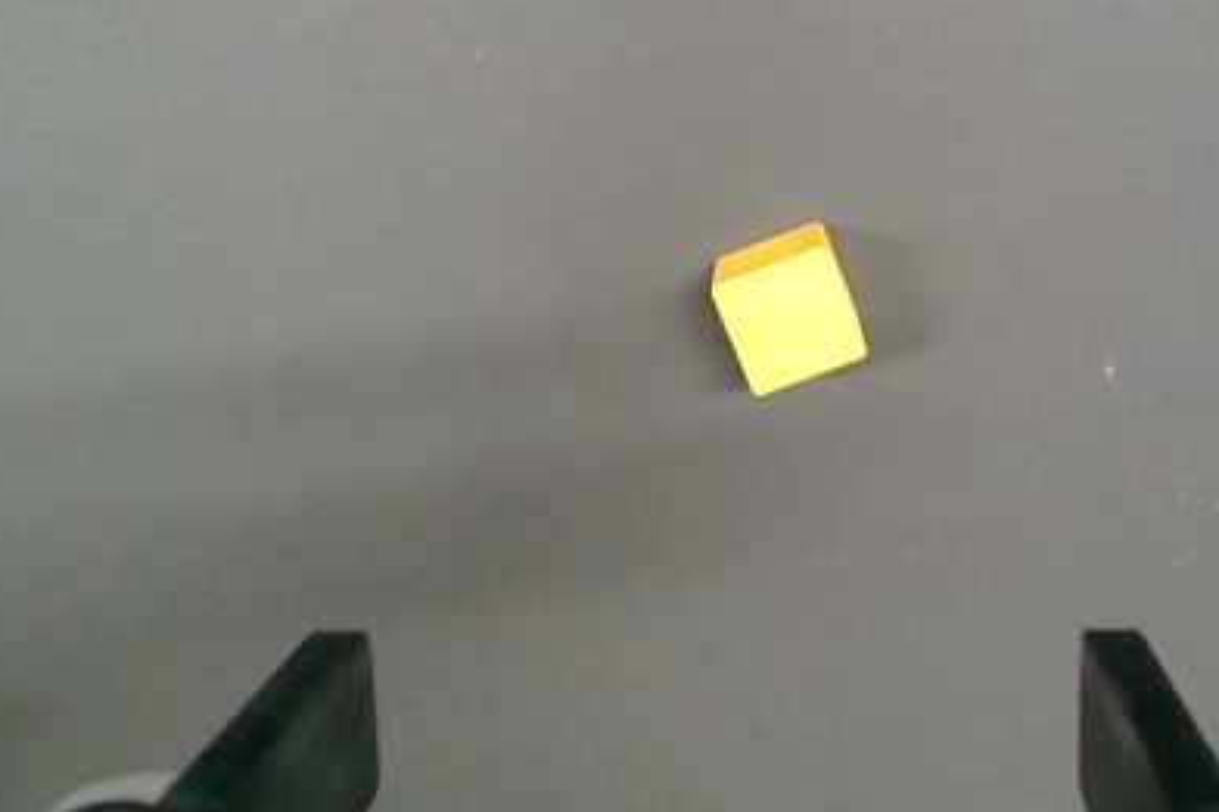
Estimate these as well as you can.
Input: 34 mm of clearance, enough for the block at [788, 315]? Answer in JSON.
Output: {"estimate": false}
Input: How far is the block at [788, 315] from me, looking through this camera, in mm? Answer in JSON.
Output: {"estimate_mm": 488}
